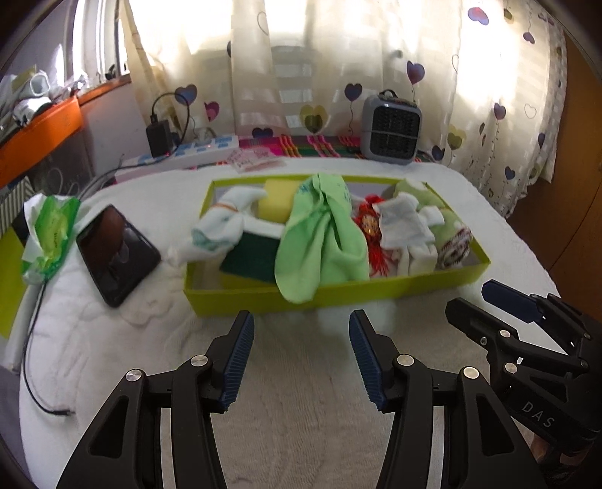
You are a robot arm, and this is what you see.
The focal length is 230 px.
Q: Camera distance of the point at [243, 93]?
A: around 364 mm
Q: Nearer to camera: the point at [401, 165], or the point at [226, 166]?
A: the point at [226, 166]
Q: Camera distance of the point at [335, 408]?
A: around 127 mm
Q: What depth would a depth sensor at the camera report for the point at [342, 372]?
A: around 145 mm
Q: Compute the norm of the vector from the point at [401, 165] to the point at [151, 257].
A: around 433 mm
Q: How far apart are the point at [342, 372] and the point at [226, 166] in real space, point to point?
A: around 330 mm
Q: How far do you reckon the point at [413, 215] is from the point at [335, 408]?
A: around 171 mm
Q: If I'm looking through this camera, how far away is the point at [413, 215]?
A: around 191 mm
